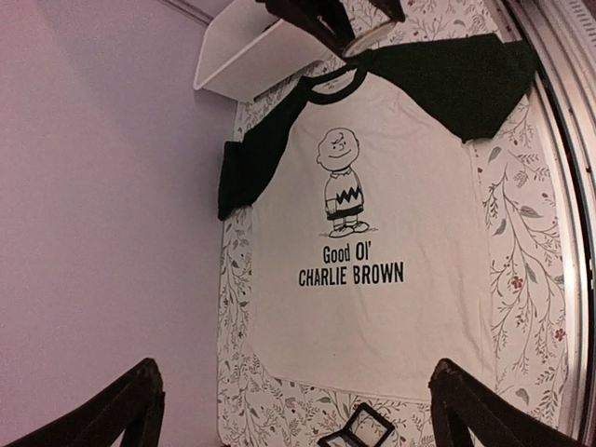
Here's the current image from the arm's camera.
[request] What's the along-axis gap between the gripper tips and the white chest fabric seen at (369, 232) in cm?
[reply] Approximately 39.1 centimeters
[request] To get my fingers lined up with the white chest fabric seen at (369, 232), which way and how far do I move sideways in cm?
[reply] Right 11.8 centimeters
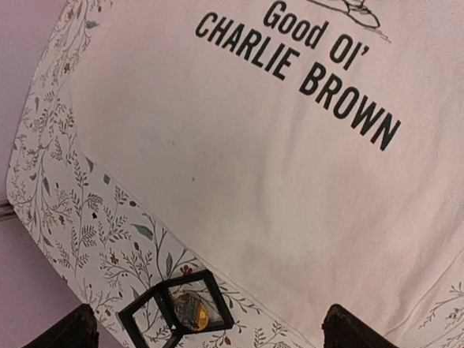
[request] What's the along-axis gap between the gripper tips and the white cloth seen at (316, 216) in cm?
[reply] Approximately 12.4 centimeters
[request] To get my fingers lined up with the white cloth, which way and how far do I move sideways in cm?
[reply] Right 9.0 centimeters
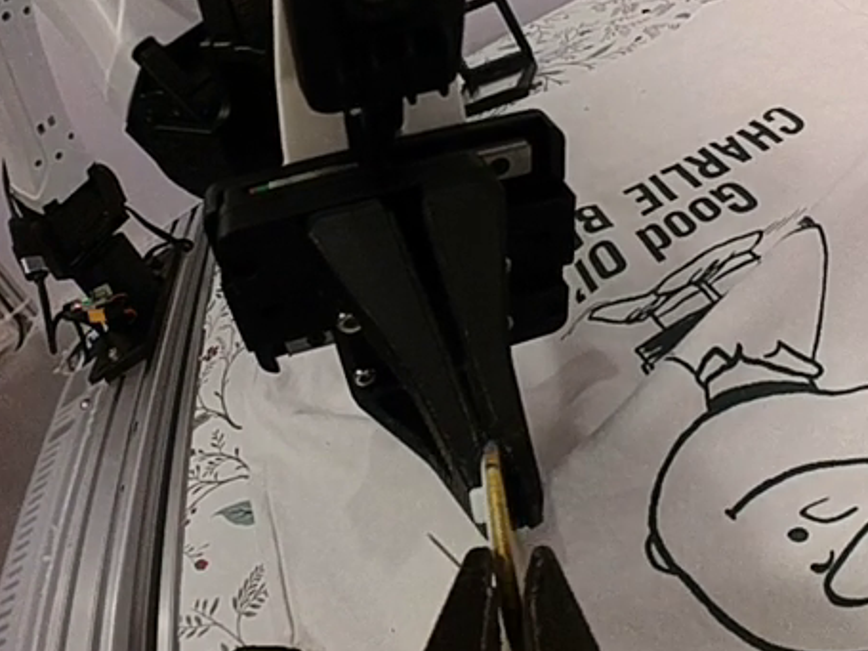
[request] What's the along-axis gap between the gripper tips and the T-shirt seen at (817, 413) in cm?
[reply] Approximately 8.2 centimeters
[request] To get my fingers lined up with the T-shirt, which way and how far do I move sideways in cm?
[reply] Right 9.9 centimeters
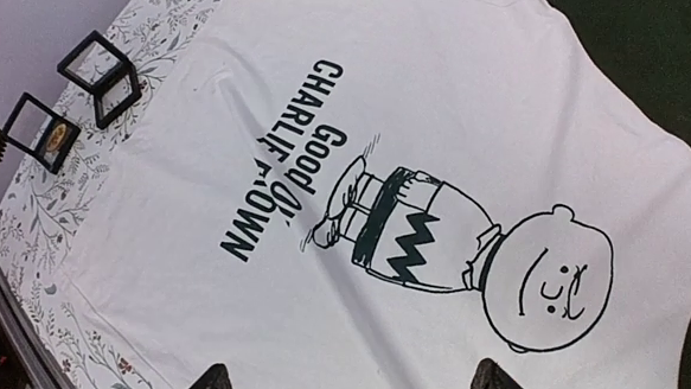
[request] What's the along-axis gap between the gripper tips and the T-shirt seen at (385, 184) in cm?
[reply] Approximately 20.1 centimeters
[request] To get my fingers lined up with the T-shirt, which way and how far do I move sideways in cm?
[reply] Right 2.8 centimeters
